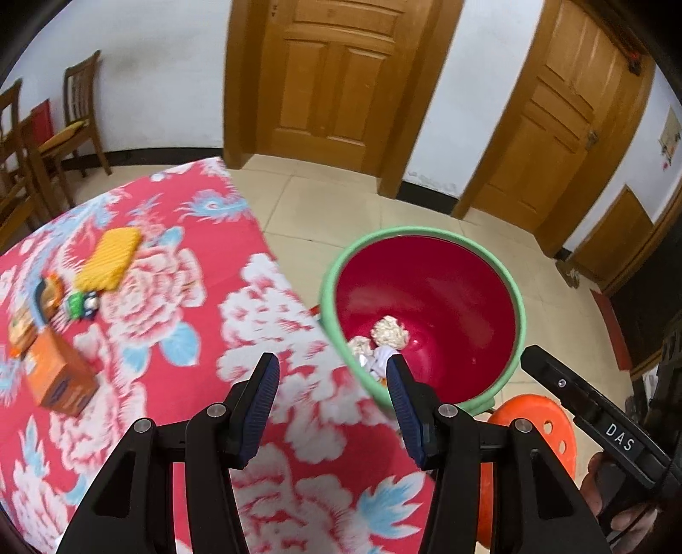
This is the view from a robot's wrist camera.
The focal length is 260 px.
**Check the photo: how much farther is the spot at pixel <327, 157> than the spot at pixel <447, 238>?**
roughly 108.2 cm

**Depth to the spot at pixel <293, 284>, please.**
roughly 92.5 cm

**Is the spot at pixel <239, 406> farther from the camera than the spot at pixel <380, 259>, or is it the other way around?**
the spot at pixel <380, 259>

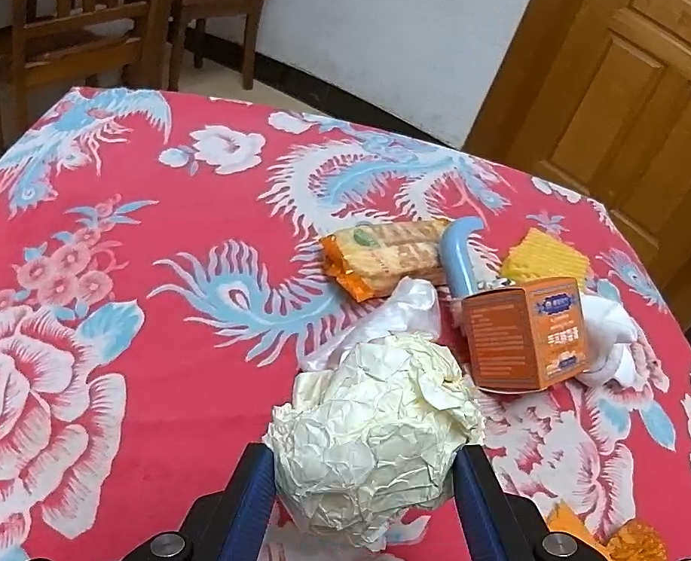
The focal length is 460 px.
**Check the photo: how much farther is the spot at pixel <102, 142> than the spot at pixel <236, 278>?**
roughly 6.6 cm

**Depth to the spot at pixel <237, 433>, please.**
roughly 17.8 cm

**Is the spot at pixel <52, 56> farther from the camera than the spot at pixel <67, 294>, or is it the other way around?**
the spot at pixel <52, 56>

